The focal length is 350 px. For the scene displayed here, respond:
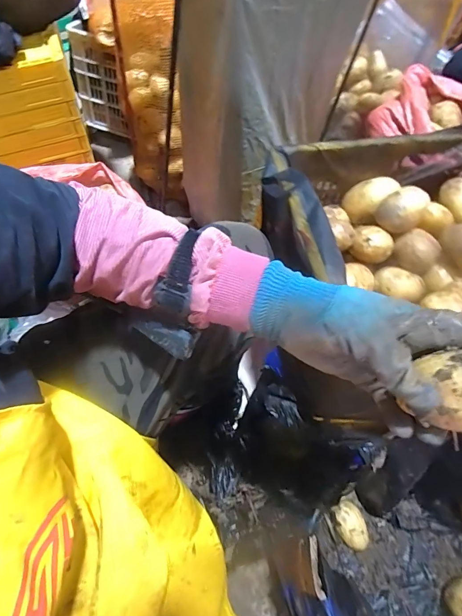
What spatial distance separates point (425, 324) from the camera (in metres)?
0.277

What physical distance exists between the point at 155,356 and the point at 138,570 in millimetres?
198

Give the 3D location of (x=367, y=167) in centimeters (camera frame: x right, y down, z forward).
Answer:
(23.3, -25.6, 63.8)

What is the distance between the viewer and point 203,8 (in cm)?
47.8

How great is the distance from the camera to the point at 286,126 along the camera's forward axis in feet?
2.127

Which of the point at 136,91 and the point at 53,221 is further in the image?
the point at 136,91

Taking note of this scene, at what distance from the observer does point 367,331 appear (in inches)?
10.16

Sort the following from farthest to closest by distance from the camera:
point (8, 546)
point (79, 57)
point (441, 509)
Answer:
point (79, 57) > point (441, 509) > point (8, 546)

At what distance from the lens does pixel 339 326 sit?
26.3 cm

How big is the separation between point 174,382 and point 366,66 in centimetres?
111.0

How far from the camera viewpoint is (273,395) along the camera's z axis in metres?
0.581

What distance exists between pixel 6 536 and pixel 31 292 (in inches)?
6.18

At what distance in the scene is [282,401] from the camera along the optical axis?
0.564 metres

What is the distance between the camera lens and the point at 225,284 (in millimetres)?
293

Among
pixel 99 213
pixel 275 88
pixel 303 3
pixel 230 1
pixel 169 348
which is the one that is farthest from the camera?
pixel 275 88

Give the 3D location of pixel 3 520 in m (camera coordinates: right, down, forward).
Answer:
(-0.140, 0.126, 0.212)

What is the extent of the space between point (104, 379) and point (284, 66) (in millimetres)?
560

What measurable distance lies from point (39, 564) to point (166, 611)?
0.831 feet

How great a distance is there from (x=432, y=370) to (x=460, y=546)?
66.7cm

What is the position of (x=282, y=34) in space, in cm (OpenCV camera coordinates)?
(7.7, -43.6, 52.5)

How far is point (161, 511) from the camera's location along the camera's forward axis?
1.611 feet

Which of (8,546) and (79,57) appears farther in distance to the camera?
(79,57)
